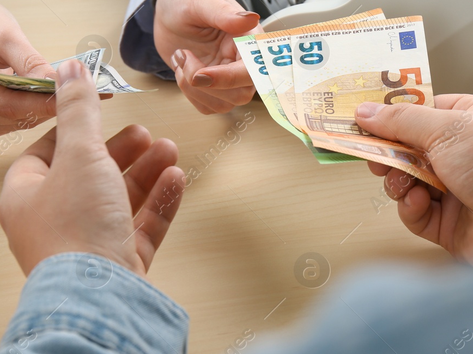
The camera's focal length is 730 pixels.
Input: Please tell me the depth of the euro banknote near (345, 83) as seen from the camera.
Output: 20.0 inches
